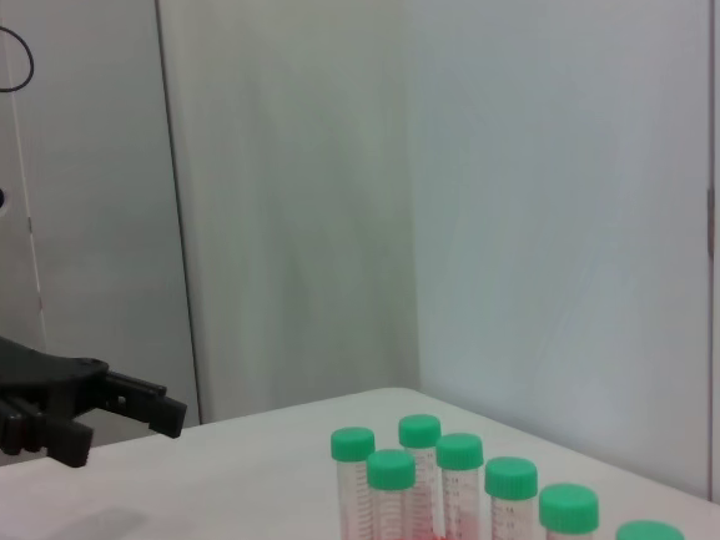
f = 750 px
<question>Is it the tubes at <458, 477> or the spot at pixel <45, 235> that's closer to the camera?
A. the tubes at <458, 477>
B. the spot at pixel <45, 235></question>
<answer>A.</answer>
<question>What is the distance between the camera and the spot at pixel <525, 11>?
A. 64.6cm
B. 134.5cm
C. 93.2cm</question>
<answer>A.</answer>
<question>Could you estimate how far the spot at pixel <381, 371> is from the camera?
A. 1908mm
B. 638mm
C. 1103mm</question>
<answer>C.</answer>
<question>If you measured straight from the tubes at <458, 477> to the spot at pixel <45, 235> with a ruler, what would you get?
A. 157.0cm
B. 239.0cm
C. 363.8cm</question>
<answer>A.</answer>
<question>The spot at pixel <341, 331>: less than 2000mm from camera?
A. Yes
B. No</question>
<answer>A.</answer>
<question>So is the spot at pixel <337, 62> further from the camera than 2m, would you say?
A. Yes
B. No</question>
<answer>B.</answer>
